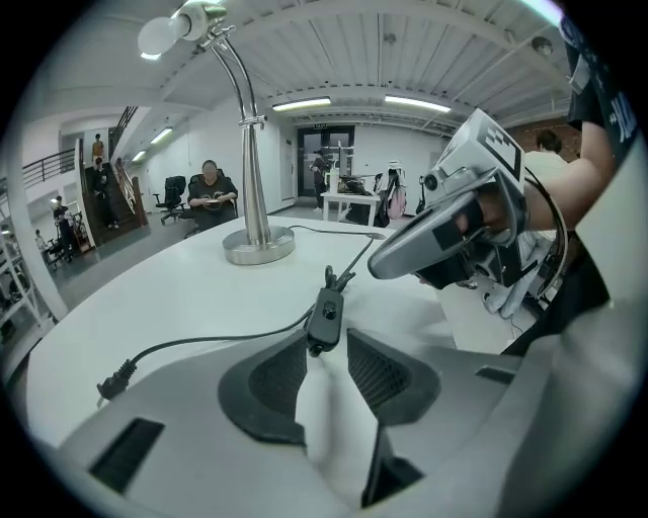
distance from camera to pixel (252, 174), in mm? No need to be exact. 233 millimeters
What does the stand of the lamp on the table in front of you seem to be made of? Shiny, silvery metal
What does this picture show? A gripper's jaws are at a black switch on a lamp's cord over a white table, with another hand-held gripper device to the right and people in a large room behind.
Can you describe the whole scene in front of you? A white table holds a metal lamp with a bulb at the top and a black cord that has a switch and a plug. Someone's arm reaches in from the right with a bulky grey and white gripper device. Behind the table is a large, white-walled room with ceiling lights, a staircase and several people, one of them seated facing the table.
